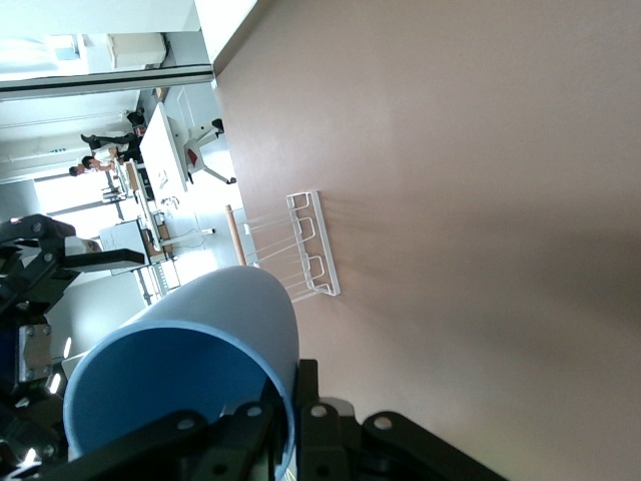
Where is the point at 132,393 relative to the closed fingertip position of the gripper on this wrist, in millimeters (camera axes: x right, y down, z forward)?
(-73, 7, 5)

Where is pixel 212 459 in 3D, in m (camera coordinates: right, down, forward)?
(-0.026, 0.051, 0.090)

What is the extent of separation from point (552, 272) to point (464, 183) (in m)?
0.14

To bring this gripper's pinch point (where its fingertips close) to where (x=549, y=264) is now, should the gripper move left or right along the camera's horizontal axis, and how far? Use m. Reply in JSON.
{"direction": "right", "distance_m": 0.253}

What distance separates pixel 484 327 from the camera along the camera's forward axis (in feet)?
1.69

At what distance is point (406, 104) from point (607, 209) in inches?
10.77

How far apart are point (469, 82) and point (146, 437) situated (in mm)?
450

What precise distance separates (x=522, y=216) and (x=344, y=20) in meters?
0.39

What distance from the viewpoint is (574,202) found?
37.1cm

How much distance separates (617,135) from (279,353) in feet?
1.13

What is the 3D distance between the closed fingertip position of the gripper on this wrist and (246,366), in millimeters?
57

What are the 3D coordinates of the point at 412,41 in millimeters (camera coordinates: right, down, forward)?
(111, -249, 478)

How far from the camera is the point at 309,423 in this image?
0.366 ft

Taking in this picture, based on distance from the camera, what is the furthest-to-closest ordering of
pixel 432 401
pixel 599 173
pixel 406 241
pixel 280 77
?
pixel 280 77 → pixel 432 401 → pixel 406 241 → pixel 599 173

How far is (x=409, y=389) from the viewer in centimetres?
71.2

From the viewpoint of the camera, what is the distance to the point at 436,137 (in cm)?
49.2

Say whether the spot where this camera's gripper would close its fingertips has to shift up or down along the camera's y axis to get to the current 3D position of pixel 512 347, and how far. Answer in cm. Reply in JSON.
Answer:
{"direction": "down", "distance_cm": 7.3}

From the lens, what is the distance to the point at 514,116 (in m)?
0.40

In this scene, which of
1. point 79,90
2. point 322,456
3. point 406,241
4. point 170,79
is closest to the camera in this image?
point 322,456

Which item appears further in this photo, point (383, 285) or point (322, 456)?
point (383, 285)

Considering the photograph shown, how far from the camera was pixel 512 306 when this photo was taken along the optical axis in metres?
0.47

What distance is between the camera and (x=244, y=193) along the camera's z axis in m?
1.24

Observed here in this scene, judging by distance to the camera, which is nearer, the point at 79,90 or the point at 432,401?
the point at 432,401

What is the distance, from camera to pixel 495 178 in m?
0.44

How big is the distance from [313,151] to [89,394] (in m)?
0.66

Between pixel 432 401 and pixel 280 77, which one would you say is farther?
pixel 280 77

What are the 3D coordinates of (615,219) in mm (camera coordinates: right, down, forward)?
(262, -20, 344)
